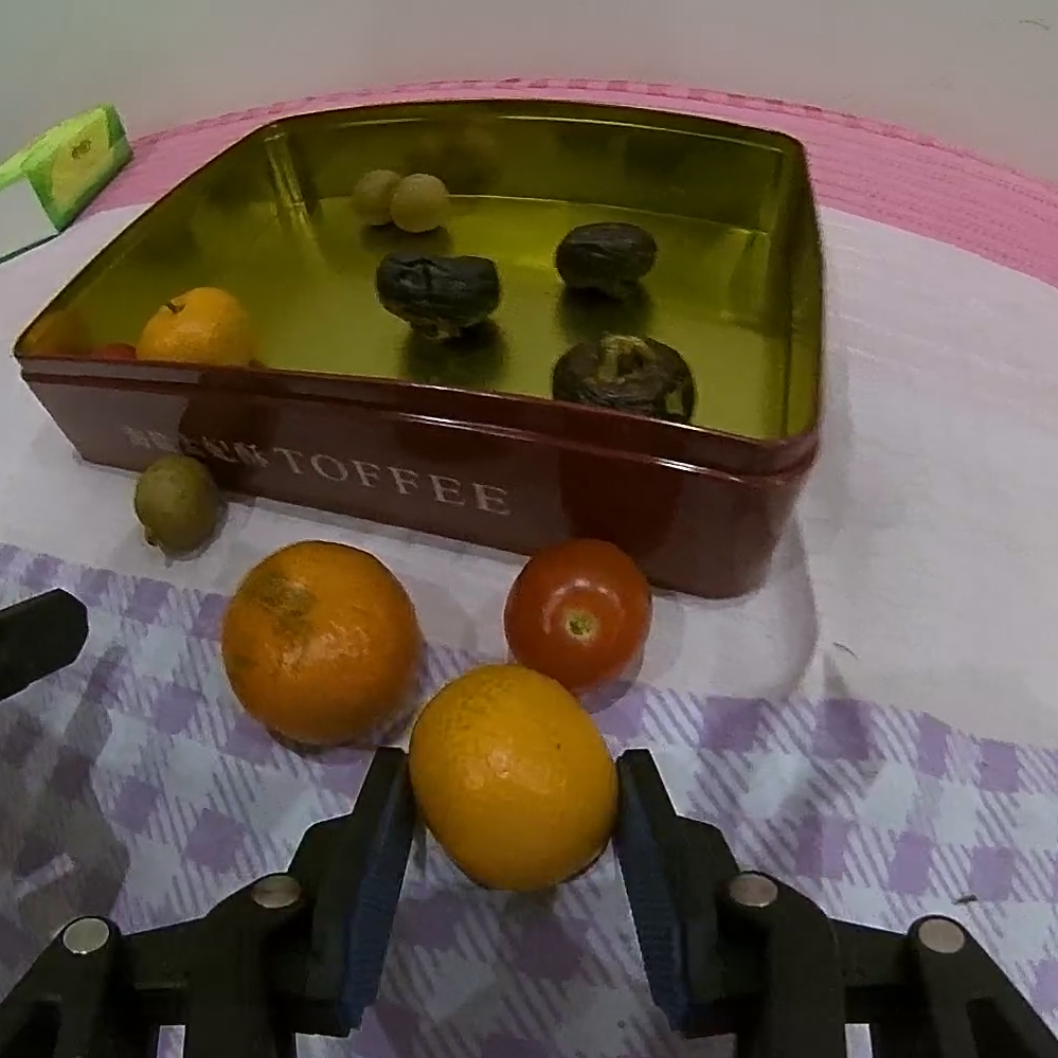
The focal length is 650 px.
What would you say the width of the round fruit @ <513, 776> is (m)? My estimate is 0.034 m.
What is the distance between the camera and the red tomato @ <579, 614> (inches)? Estimated at 4.9 in.
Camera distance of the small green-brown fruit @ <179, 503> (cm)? It's 15.6 cm away.
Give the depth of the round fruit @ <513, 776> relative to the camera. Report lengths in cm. About 10.2 cm from the camera.
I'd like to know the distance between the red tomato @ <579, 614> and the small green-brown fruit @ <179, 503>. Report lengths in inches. The distance is about 4.3 in.
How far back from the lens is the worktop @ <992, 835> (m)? Roughly 0.113 m.
